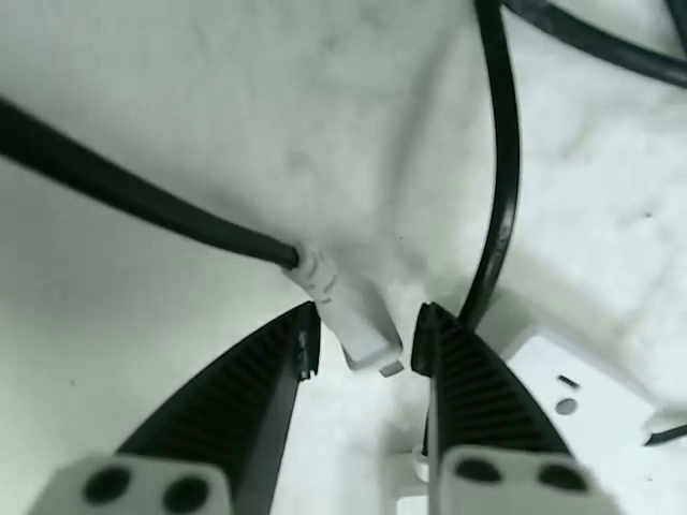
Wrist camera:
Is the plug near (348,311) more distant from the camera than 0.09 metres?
Yes.

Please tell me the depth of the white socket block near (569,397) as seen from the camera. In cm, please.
13.4 centimetres.

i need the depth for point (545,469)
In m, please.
0.074 metres.

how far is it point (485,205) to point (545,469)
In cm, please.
6.8 centimetres.

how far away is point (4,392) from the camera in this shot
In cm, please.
14.3 centimetres.

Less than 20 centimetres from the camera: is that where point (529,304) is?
Yes.

